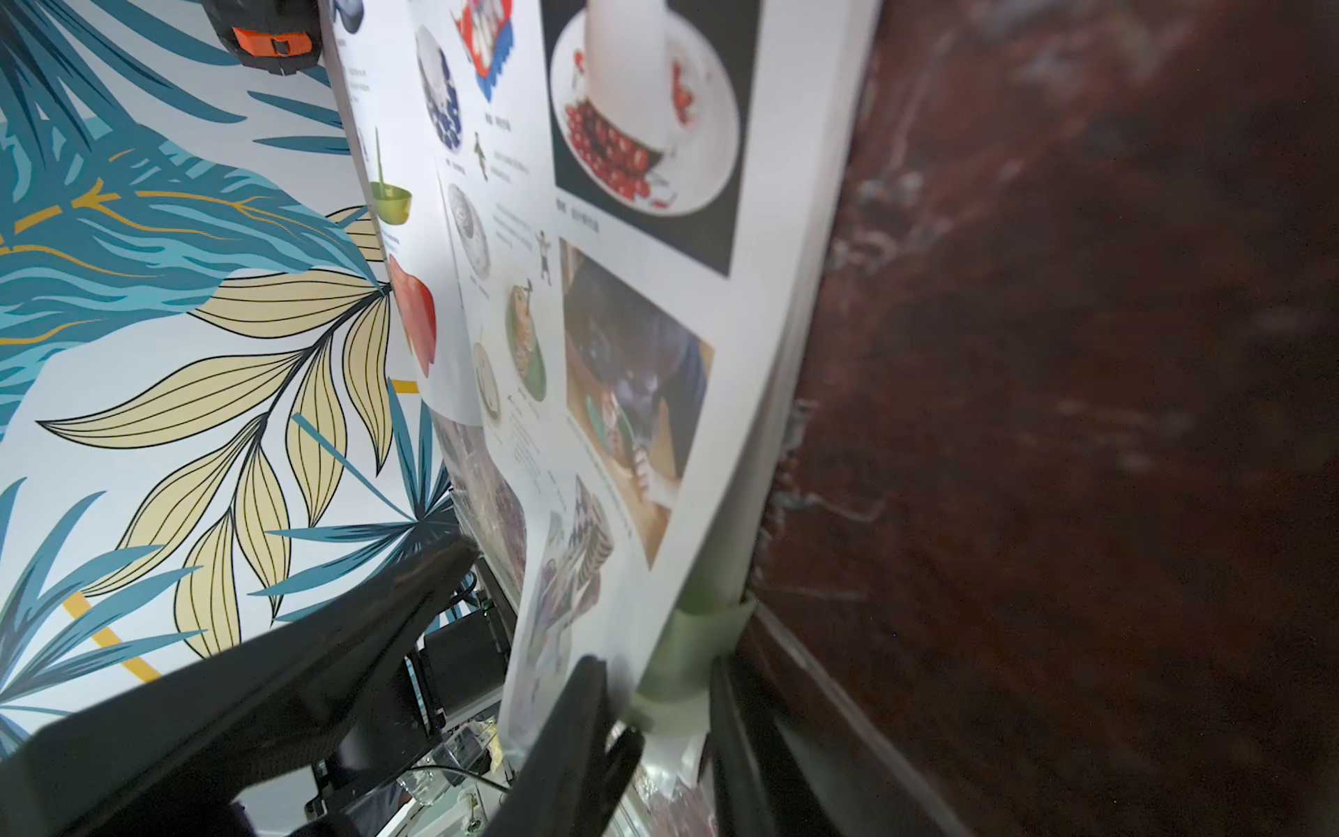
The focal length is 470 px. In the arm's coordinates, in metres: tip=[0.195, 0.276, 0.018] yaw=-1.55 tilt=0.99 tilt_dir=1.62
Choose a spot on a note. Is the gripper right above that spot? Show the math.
Note: at (688, 638)
Going straight down, the gripper lands at: (661, 679)
Error right in the picture ~ 0.004 m
Error up in the picture ~ 0.016 m
Picture right, in the arm's axes = (cos(yaw), sin(yaw)) = (cos(-1.55), sin(-1.55)) = (0.021, -1.000)
Picture up, in the arm's axes = (-sin(yaw), cos(yaw)) = (1.000, 0.021)
Move = error right * picture right + error up * picture up = 0.004 * (0.021, -1.000) + 0.016 * (1.000, 0.021) = (0.016, -0.004) m
Target = tip + move = (0.195, 0.276) + (0.016, -0.004) = (0.211, 0.272) m
Length of the move = sqrt(0.016**2 + (-0.004)**2) = 0.016 m
Lined up (within 0.02 m)? 0.016 < 0.02, so yes
